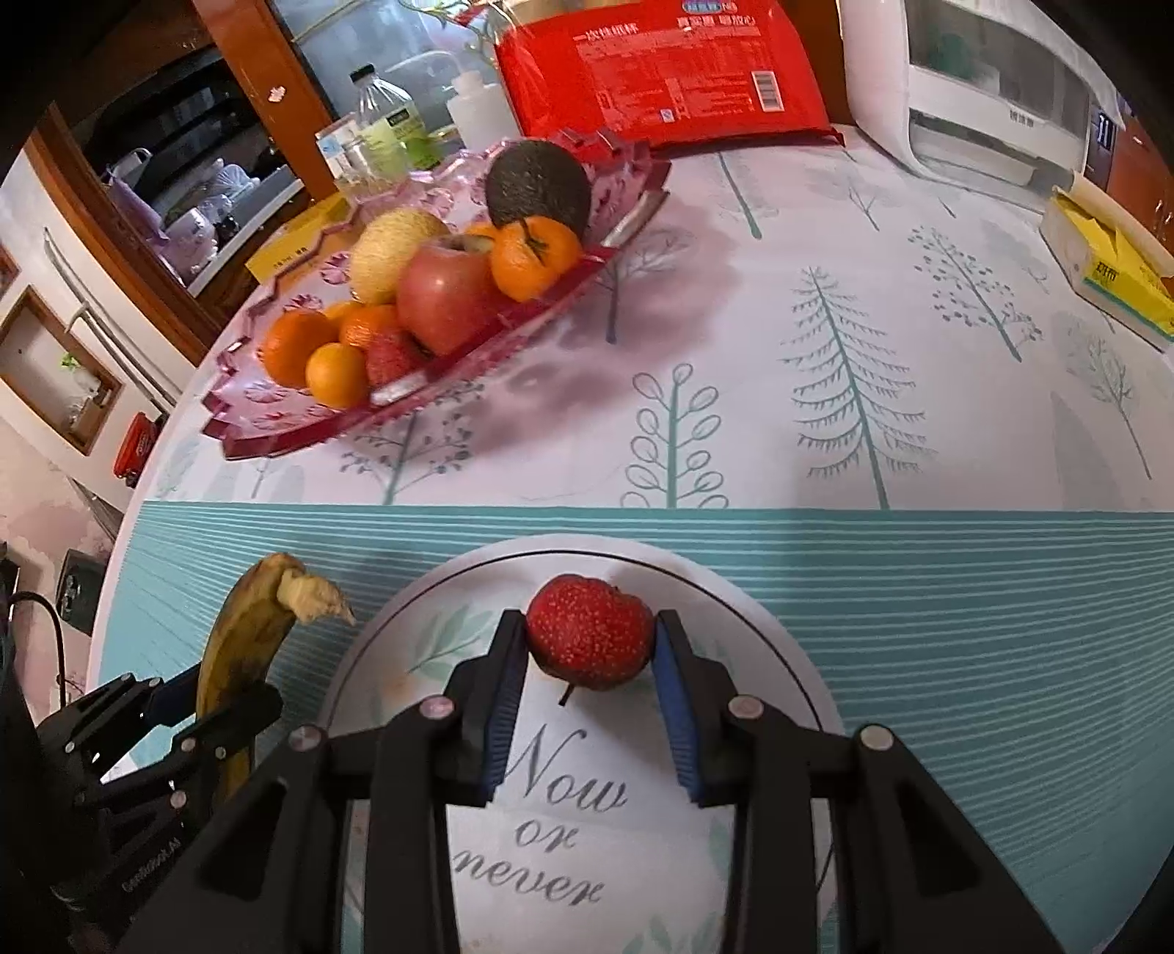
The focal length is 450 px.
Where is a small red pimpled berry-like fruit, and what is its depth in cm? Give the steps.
Location: (588, 630)
Edge pixels: (529, 604), (646, 661)
Size in pixels = sqrt((646 - 529)^2 + (661 - 604)^2) = 130 px
Real size: about 3.3 cm
Distance = focal length * real size / size in pixels = 450 * 3.3 / 130 = 11.4 cm
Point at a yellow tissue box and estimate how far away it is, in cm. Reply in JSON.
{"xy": [295, 236], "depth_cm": 39.8}
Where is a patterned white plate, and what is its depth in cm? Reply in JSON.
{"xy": [588, 853], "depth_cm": 11.0}
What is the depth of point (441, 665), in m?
0.152
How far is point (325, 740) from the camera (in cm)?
6.6
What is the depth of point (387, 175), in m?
0.393
